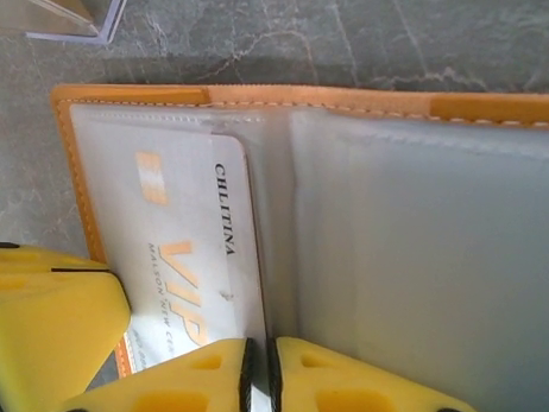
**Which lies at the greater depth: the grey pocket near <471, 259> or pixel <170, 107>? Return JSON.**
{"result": "pixel <170, 107>"}

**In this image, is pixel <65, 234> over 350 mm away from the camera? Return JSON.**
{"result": false}

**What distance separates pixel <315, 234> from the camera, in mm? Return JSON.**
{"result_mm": 79}

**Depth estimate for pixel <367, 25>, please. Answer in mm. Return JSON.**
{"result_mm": 69}

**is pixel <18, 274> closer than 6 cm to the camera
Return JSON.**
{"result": false}

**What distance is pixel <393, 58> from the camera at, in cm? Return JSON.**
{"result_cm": 6.8}

